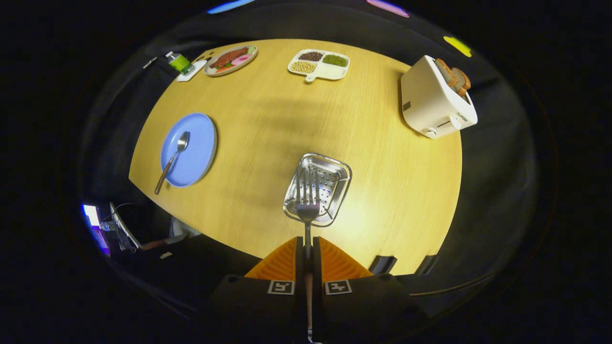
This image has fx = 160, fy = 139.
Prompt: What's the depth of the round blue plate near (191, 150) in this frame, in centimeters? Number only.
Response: 31.2

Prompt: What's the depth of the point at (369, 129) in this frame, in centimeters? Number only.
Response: 31.0

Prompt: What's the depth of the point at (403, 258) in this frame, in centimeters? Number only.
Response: 28.1

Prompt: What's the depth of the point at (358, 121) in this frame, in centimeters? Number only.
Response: 31.3

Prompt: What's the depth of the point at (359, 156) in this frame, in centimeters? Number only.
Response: 30.5

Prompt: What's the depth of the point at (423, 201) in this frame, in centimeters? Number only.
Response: 29.2

